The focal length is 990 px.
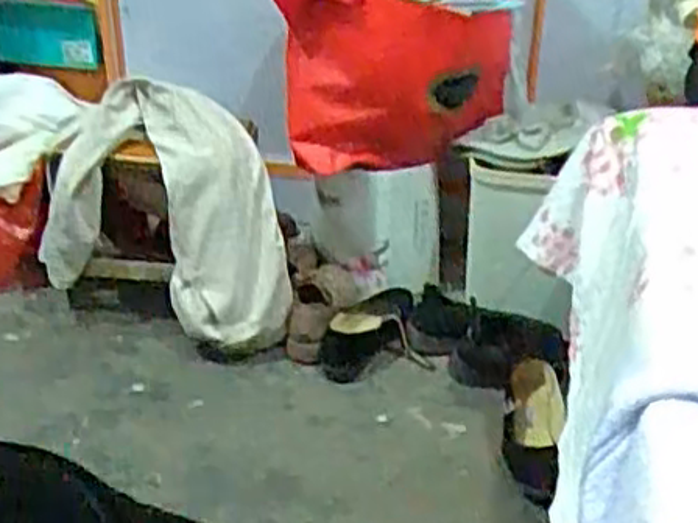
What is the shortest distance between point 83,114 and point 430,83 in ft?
1.844

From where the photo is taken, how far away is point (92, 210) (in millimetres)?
1551

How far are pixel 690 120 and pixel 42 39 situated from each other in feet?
3.637

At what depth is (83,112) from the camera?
1.614 meters

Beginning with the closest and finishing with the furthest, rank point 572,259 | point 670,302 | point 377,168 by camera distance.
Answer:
point 670,302, point 572,259, point 377,168

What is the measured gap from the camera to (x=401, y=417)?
59.38 inches

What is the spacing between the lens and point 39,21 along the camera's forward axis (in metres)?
1.666

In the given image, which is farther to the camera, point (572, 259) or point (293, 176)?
point (293, 176)

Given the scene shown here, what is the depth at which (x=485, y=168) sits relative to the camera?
1601 mm

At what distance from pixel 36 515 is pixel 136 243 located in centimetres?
138.4

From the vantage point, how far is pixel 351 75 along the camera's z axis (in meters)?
1.548

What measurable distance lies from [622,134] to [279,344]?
642 millimetres

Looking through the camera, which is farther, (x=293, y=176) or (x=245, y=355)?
(x=293, y=176)

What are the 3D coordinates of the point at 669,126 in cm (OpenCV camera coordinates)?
(35.5, -14.9, 110.8)

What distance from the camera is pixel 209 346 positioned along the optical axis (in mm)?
1579

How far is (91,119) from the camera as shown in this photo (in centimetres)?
156.0

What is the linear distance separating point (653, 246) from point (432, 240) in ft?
3.053

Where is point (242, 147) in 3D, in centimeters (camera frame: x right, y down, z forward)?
(-15.8, -16.9, 146.9)

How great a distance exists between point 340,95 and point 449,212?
11.86 inches

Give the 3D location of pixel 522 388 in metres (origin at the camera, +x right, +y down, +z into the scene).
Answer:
(0.246, 0.180, 1.414)

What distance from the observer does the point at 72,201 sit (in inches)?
59.92

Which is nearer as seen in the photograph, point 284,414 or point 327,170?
point 284,414

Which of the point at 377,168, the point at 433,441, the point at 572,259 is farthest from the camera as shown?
the point at 377,168
